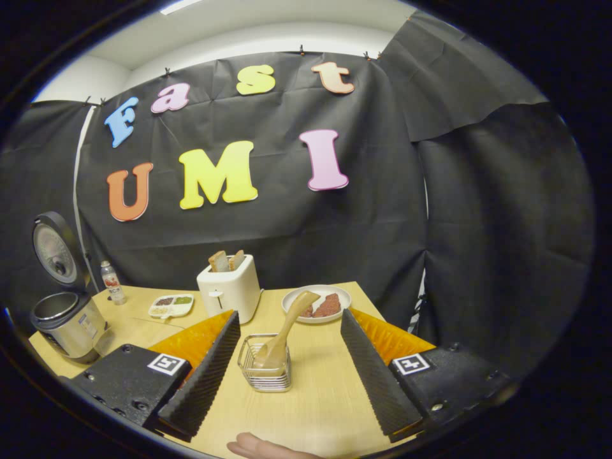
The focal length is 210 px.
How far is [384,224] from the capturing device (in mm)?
839

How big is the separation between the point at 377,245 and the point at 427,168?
0.46 metres

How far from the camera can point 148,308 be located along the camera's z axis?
1.649 feet

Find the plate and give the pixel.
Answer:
[317,303]

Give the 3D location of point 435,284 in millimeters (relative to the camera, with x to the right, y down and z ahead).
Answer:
(609, 281, 780)

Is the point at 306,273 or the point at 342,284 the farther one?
the point at 306,273

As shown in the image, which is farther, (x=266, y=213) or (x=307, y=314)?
(x=266, y=213)

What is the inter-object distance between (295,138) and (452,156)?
0.66 m

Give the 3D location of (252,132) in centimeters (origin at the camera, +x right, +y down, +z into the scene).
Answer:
(-22.3, -48.4, 78.6)

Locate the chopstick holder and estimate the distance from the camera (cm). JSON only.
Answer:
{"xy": [264, 371], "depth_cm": 22.5}

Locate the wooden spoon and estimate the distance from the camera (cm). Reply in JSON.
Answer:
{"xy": [282, 335], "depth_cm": 27.7}

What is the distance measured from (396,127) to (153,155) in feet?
3.81

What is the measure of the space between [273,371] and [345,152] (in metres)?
0.84

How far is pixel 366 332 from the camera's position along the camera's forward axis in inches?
4.23

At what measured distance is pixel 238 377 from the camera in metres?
0.27

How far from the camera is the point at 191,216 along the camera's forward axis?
2.530ft

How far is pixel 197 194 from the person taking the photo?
30.47 inches

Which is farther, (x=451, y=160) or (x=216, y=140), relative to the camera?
(x=216, y=140)

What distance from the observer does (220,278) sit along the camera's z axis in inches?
17.61

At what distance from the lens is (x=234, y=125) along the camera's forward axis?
0.77 meters
